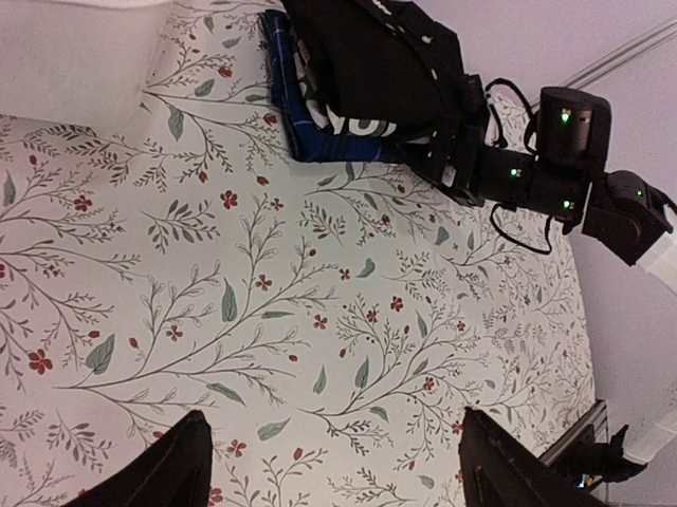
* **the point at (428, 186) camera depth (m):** 0.452
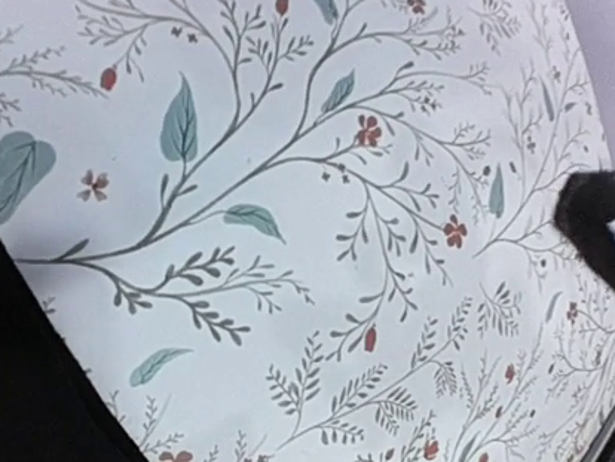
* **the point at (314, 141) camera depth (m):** 0.209
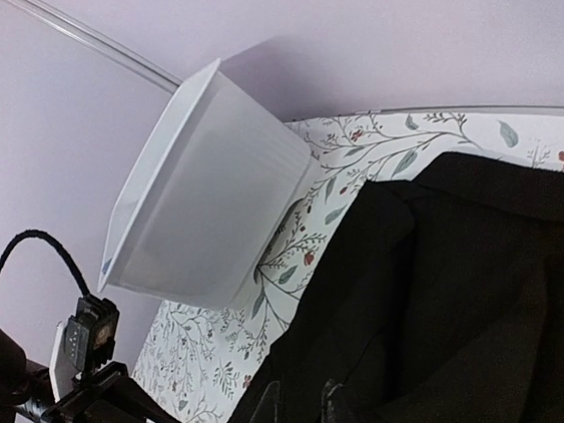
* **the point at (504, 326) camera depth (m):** 0.144
